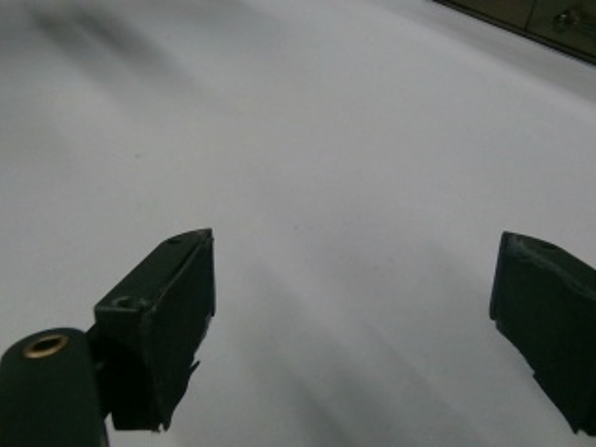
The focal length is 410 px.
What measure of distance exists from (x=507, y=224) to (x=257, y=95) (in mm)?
146

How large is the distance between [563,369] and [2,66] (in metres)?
0.337

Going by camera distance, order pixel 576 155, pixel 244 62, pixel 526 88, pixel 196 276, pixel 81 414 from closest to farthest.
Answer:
pixel 81 414 < pixel 196 276 < pixel 576 155 < pixel 526 88 < pixel 244 62

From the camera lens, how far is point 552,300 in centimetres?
7.5

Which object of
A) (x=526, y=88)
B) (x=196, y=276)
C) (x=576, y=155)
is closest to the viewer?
(x=196, y=276)

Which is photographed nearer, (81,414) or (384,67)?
(81,414)

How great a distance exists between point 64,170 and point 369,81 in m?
0.168

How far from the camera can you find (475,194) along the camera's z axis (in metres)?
0.172

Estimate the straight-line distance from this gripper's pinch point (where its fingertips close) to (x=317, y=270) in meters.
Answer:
0.044

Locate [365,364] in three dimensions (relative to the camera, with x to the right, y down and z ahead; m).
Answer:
(0.022, 0.046, 0.130)

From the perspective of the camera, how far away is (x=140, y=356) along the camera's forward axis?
6.2 cm

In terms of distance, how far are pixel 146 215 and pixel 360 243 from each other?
93mm

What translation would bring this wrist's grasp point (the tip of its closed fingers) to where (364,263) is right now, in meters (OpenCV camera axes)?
(0.012, 0.009, 0.042)

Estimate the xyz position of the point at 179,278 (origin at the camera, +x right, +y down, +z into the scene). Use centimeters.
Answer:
(-2.1, 1.0, 7.3)

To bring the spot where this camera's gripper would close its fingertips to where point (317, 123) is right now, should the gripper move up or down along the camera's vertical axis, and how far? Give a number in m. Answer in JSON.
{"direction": "up", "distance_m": 0.058}

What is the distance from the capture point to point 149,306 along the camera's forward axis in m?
0.062

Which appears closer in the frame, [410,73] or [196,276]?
[196,276]

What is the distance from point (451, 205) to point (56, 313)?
0.160 m

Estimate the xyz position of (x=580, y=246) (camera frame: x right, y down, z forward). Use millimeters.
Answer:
(109, 9, 152)

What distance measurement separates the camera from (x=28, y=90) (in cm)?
24.9

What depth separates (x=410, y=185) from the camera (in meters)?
0.178

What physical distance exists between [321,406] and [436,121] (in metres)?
0.149

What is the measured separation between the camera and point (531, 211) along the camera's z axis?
16.4cm

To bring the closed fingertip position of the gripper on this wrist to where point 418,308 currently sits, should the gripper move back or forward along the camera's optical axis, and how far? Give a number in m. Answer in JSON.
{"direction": "forward", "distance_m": 0.029}

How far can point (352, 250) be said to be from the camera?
0.520 ft

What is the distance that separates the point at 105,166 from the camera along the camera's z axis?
0.200 meters

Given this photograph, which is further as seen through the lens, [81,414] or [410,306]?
[410,306]
